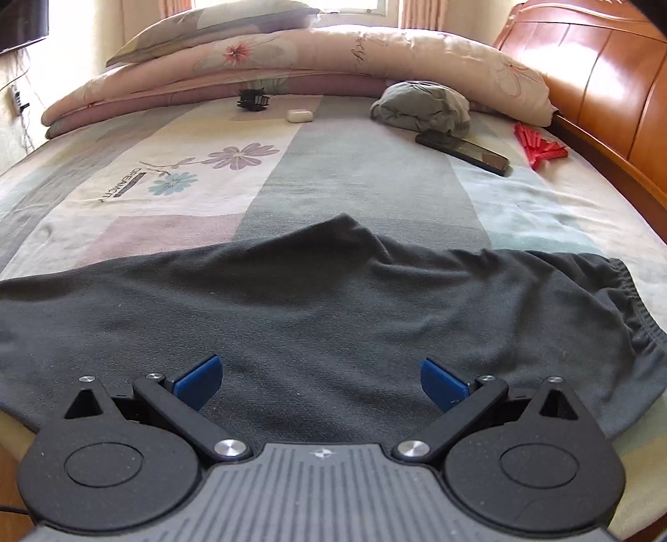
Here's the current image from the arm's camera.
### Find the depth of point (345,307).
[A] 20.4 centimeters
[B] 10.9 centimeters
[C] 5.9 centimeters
[A]

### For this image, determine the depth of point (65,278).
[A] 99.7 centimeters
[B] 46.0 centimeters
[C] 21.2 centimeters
[C]

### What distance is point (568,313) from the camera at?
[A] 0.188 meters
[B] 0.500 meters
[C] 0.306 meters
[A]

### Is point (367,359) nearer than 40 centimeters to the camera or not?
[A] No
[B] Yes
[B]

